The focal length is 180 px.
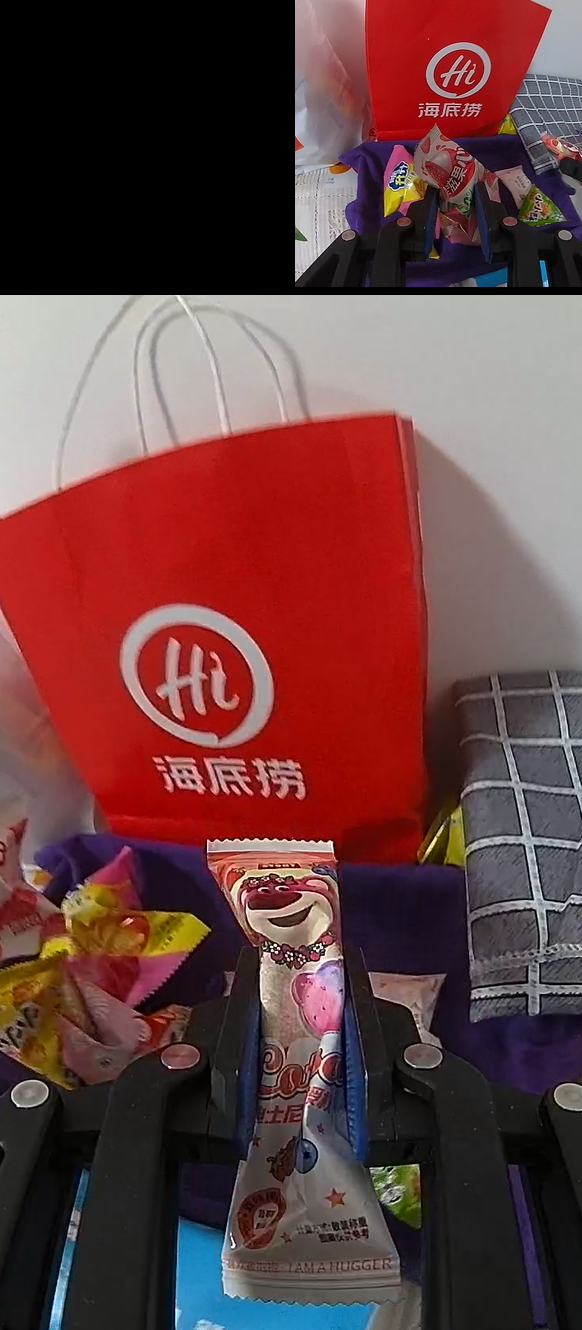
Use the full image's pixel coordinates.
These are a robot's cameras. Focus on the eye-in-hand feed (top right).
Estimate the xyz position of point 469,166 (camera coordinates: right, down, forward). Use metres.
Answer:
(0.019, 0.014, 0.115)

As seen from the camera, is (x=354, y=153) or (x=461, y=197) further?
(x=354, y=153)

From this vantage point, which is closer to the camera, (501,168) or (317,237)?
(317,237)

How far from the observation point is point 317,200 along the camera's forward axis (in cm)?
23.2

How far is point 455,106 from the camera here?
0.27 m

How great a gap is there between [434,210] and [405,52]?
6.54 inches

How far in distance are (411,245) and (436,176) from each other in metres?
0.05

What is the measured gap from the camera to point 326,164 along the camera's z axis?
0.864 ft

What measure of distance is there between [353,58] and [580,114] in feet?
1.85

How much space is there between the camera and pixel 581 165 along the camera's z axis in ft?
0.44

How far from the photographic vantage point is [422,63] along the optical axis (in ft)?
0.66

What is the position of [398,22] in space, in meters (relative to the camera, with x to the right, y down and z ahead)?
(-0.044, -0.122, 0.153)

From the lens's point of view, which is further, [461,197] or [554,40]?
[554,40]

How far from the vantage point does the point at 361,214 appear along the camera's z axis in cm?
20.4

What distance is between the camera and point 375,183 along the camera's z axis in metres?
0.25

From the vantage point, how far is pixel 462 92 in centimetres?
24.6

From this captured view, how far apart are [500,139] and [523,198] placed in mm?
115

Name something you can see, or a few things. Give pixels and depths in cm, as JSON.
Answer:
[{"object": "fuzzy purple cloth", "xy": [369, 165], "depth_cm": 25.9}, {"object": "stiff red paper bag", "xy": [450, 52], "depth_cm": 19.4}, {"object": "puffy red-and-white pouch", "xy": [447, 168], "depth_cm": 11.4}]
